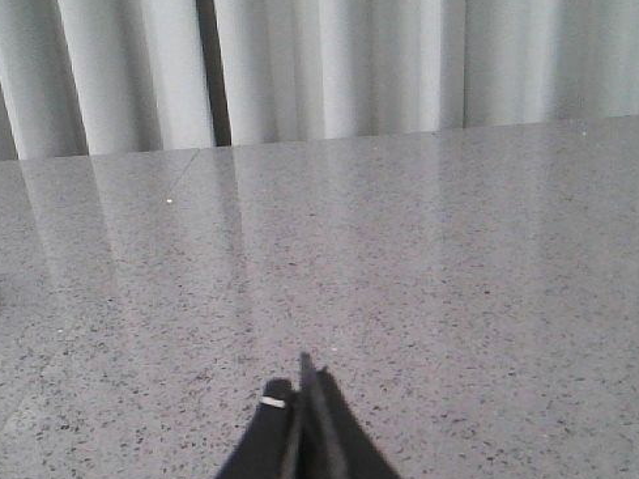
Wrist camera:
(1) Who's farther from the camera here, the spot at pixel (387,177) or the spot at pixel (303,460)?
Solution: spot at pixel (387,177)
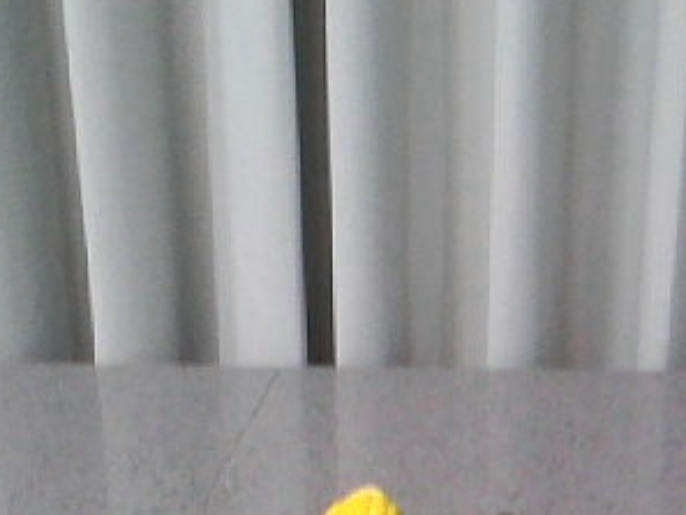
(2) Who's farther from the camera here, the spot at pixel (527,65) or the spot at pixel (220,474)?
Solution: spot at pixel (527,65)
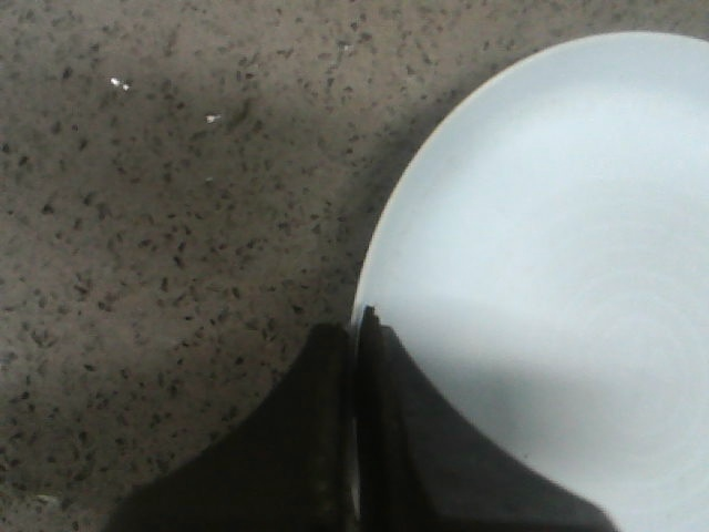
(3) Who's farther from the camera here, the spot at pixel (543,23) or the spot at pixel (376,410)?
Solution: spot at pixel (543,23)
